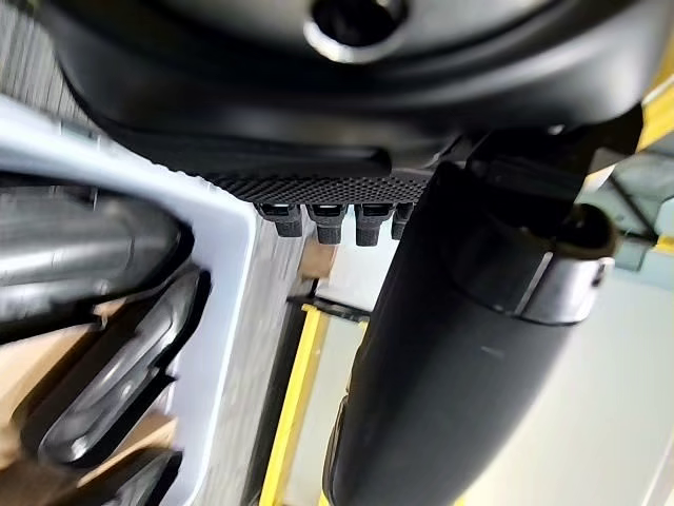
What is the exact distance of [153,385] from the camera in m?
0.43

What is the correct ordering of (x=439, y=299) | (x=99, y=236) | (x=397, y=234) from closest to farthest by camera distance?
(x=439, y=299) < (x=397, y=234) < (x=99, y=236)

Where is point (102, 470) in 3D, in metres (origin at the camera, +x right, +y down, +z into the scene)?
(-0.295, 0.240, 0.373)

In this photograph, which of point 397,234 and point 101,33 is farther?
point 397,234

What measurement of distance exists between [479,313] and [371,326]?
2.8 cm

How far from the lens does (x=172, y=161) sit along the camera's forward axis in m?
0.06

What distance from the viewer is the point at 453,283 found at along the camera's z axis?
0.06 m

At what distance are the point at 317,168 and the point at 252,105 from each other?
0.72 inches

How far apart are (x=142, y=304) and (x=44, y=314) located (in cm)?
10.0

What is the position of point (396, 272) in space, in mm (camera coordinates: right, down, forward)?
(9, 1, 71)

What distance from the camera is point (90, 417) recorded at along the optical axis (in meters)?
0.36

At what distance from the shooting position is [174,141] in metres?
0.06

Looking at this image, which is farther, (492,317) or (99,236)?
(99,236)

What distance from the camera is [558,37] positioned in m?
0.04

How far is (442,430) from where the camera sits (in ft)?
0.24

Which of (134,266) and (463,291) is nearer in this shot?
(463,291)

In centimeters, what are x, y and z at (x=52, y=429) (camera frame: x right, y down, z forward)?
(-30.5, 16.5, 31.8)

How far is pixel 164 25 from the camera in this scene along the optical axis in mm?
42

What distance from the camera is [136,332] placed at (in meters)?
0.38

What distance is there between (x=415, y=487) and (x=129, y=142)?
0.10m

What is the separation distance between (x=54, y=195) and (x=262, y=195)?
288 mm

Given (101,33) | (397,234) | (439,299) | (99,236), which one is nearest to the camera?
(101,33)

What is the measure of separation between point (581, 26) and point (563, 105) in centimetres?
1.1
